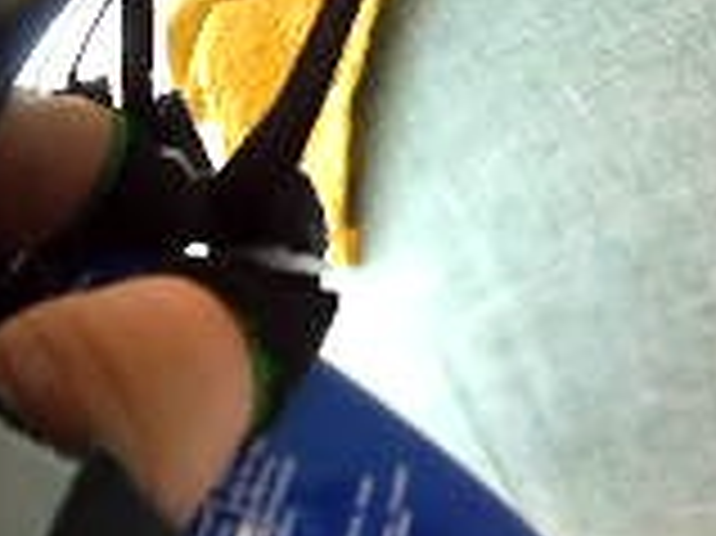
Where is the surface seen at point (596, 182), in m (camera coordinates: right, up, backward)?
(0.058, 0.026, -0.082)

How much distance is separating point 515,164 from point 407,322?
7.4 cm

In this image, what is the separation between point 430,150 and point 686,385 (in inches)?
4.32

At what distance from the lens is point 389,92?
0.139 m

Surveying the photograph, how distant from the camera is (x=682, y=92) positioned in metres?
0.061

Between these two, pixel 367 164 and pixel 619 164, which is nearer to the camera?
pixel 619 164

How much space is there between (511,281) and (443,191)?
0.128ft

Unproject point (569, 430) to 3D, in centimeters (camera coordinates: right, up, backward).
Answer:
(6.5, -5.0, -9.4)

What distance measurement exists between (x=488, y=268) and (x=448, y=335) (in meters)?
0.032

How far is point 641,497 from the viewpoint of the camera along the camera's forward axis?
0.073 metres

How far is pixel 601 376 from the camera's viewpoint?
84mm

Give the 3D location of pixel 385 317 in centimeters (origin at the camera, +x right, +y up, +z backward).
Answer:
(1.1, -2.1, -15.6)

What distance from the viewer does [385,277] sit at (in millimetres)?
153

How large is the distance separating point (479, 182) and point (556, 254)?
0.034 metres

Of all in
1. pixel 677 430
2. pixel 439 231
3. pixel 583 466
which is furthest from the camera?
pixel 439 231

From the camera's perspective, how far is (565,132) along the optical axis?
0.287 feet

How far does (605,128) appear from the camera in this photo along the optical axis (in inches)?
3.08

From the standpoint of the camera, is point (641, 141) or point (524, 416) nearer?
point (641, 141)

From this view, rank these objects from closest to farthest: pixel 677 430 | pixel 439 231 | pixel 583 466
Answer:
1. pixel 677 430
2. pixel 583 466
3. pixel 439 231

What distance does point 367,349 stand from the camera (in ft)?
0.561

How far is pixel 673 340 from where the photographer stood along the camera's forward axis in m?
0.067

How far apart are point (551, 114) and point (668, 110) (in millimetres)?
32

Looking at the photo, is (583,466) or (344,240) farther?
(344,240)
